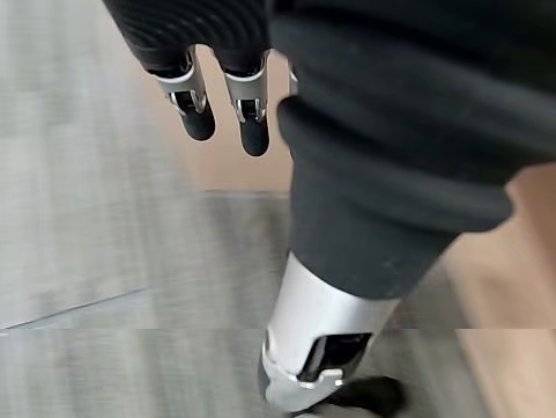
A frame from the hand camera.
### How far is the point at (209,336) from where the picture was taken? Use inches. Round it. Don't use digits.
Twenty-three inches.

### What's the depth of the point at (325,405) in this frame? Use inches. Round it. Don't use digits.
Thirteen inches.

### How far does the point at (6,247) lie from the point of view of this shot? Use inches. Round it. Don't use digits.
Twenty-five inches.

